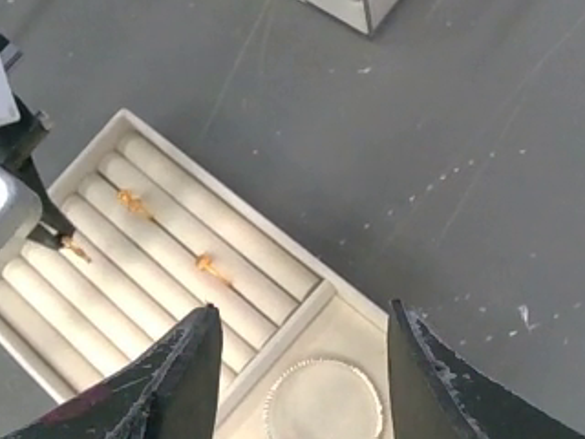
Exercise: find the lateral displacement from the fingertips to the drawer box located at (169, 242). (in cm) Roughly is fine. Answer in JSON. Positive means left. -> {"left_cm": 8}
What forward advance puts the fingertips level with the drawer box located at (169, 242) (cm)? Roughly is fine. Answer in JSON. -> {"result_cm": 16}
